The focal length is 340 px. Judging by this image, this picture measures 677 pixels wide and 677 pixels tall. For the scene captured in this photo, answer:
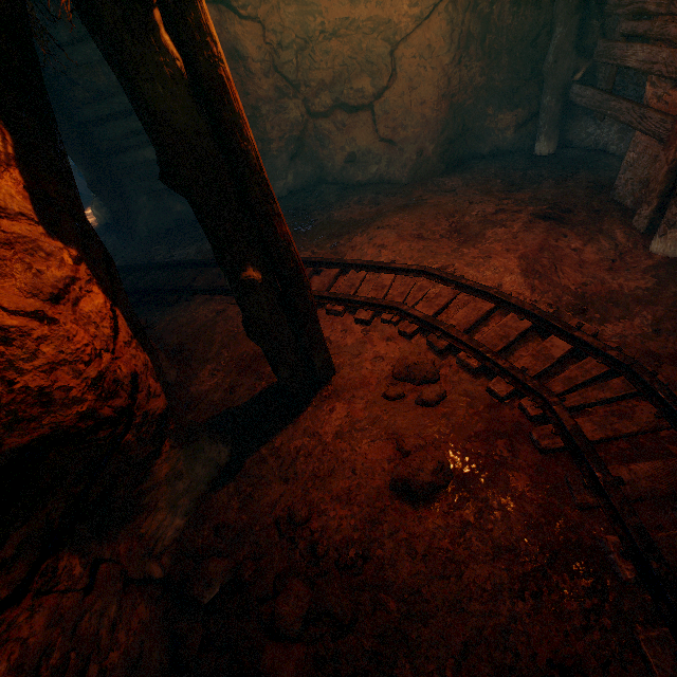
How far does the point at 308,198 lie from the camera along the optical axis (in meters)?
7.02

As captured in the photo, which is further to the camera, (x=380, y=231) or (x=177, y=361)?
(x=380, y=231)

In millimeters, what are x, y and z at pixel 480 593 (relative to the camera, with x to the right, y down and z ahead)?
(828, 1487, 1970)

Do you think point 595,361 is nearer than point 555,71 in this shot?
Yes

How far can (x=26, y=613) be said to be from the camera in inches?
55.6

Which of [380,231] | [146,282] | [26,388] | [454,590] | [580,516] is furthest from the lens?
[146,282]

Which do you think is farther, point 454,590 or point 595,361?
point 595,361

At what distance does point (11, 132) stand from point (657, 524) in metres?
3.79

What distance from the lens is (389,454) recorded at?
265 cm

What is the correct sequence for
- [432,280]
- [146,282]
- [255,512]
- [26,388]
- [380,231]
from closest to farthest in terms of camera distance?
[26,388] → [255,512] → [432,280] → [380,231] → [146,282]

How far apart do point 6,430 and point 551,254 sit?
15.4 feet

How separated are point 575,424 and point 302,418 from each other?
2.20 m

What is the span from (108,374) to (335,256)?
3.98 m

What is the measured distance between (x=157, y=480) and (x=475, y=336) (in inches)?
121

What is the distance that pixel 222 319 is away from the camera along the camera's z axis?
4430mm

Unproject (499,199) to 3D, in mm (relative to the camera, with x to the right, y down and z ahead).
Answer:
(2448, -2111, 5137)

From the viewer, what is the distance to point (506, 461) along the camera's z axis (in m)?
2.45

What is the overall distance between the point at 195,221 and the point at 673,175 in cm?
774

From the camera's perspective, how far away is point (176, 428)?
2.47 metres

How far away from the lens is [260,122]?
6.21 metres

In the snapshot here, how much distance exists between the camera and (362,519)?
7.64 feet

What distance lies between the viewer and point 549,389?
2645 mm

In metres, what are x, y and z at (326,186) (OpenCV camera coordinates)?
(-0.26, -3.19, 7.11)
